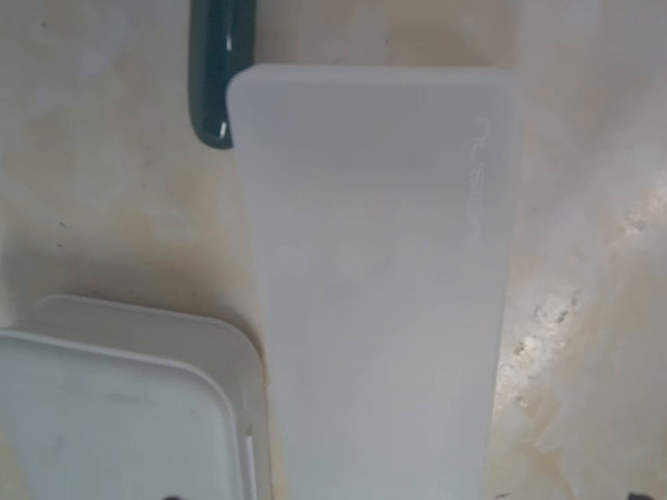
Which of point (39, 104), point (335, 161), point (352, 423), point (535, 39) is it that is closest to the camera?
point (535, 39)

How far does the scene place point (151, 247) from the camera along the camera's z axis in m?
0.167

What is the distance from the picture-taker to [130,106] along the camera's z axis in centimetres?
14.6

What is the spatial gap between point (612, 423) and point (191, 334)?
0.496ft

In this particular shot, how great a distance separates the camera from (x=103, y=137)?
153mm

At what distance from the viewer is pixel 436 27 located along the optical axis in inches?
4.36

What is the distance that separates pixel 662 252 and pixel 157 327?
16.6cm

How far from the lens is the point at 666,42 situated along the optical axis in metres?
0.095

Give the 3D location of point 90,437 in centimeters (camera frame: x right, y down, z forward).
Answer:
(-8.4, 6.2, 17.4)

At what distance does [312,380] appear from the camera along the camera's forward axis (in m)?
0.173

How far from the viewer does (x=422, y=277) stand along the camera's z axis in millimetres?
140

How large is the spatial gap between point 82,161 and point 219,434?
95mm

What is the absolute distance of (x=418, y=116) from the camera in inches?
4.71

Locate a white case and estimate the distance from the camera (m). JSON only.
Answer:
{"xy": [112, 422], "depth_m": 0.167}

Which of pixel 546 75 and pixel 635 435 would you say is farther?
pixel 635 435

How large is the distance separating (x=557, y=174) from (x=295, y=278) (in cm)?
8.9

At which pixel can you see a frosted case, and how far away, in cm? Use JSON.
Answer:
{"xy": [380, 279], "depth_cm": 14.5}

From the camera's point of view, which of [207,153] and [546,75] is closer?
[546,75]

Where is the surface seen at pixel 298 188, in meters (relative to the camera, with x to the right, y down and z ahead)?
(-0.010, -0.018, 0.140)
